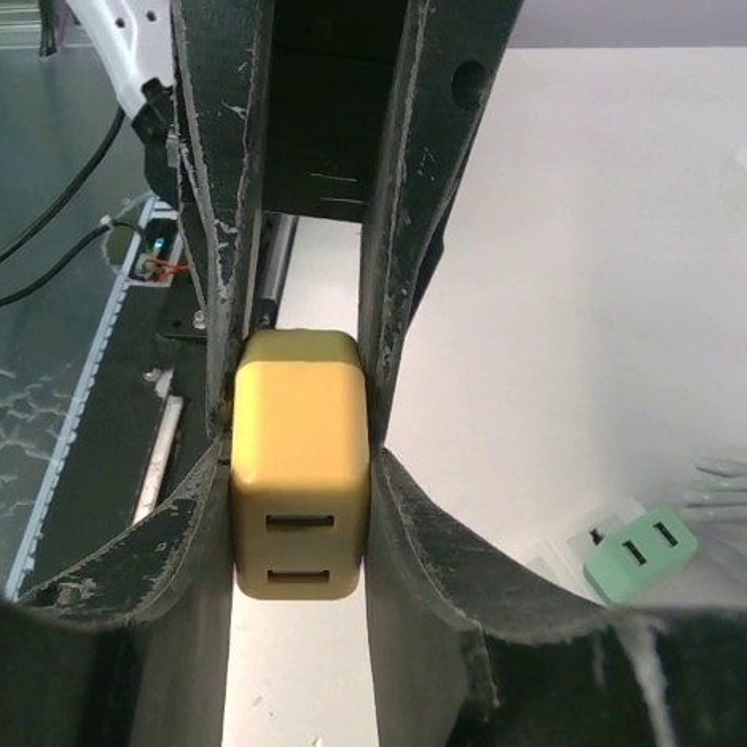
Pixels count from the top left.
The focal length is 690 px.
Prompt: Quick one: the green plug near 644,553 wider than 1 cm? Yes or no?
Response: Yes

Prompt: In terms of the image's left and right, which way does the green plug near 644,553 go to reach the yellow plug near 301,441?
Response: left

Prompt: The yellow plug near 301,441 wider than 1 cm? Yes or no?
Response: Yes

Prompt: Which way, closer to the camera or farther from it, must the green plug near 644,553 be carried to arrive at the yellow plug near 301,441?
Response: closer

